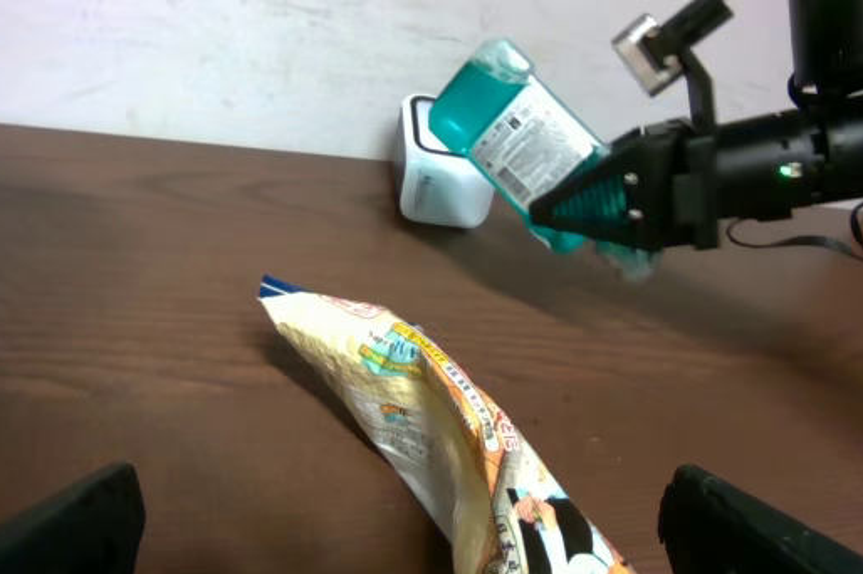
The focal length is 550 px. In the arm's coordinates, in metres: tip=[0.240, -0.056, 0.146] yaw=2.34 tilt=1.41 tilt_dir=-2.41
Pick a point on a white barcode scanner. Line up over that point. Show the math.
White barcode scanner: at (445, 192)
Where the gripper would land: below the picture
Offset right in the picture ~ 0.068 m
Offset up in the picture ~ 0.407 m
Picture right, in the arm's axes = (cos(yaw), sin(yaw)) = (cos(2.34), sin(2.34)) = (-0.696, 0.718)
Picture up, in the arm's axes = (-sin(yaw), cos(yaw)) = (-0.718, -0.696)
Move = offset right * picture right + offset up * picture up = 0.068 * (-0.696, 0.718) + 0.407 * (-0.718, -0.696) = (-0.340, -0.234) m
Target = tip + move = (0.240, -0.056) + (-0.340, -0.234) = (-0.100, -0.290) m
Length of the move = sqrt((-0.340)**2 + (-0.234)**2) = 0.413 m
Lined up before the move (within 0.02 m)? 0.413 >= 0.02, so no
